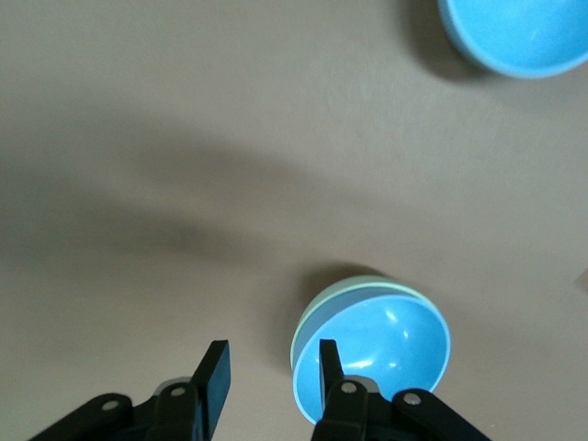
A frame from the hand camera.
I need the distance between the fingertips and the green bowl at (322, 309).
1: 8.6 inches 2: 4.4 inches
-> 2
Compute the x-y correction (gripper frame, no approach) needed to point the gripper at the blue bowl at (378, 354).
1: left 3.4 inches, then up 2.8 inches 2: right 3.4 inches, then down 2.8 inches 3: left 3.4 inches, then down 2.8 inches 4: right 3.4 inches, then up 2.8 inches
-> 2
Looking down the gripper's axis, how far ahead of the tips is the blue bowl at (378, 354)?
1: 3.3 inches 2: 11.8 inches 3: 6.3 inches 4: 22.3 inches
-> 3
